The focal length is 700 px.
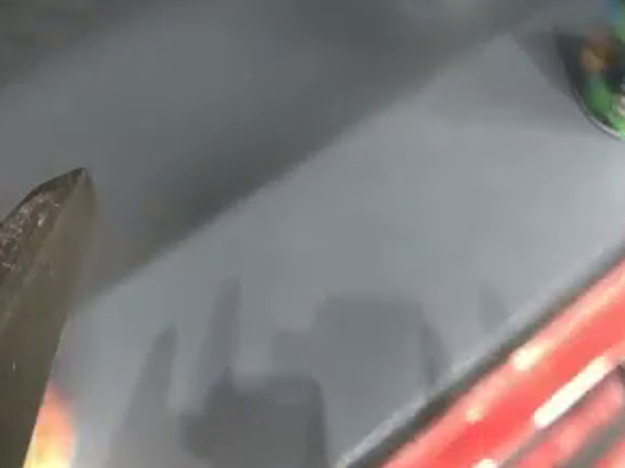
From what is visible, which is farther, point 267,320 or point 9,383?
point 267,320

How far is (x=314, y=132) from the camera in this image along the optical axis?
1.089 ft

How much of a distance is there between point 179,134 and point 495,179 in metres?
0.148

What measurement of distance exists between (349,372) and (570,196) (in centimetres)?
12.8

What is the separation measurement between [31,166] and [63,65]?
0.063m

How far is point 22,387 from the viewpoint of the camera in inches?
3.76

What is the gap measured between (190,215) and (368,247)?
0.080m

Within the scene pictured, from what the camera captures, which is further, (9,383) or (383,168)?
(383,168)

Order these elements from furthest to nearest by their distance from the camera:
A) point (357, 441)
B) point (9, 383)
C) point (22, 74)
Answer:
point (22, 74) > point (357, 441) > point (9, 383)

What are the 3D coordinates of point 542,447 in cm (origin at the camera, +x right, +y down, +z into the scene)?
(8.9, 8.3, 27.2)

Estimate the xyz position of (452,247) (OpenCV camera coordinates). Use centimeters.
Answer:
(5.9, 0.6, 29.8)

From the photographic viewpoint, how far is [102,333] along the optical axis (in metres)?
0.282

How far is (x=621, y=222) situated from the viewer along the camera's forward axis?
1.000ft

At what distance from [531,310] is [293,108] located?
0.477ft

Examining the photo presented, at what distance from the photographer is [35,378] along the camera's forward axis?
0.100m

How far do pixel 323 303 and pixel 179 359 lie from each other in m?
0.061

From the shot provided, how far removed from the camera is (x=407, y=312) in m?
0.284

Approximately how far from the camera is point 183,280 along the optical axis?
0.962 ft

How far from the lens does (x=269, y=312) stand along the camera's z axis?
285mm

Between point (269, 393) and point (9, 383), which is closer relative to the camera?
point (9, 383)

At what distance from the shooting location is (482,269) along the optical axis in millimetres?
293

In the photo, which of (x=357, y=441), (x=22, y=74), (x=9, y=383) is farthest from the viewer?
(x=22, y=74)

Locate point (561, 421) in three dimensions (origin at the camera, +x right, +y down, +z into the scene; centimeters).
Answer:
(9.9, 7.5, 27.7)
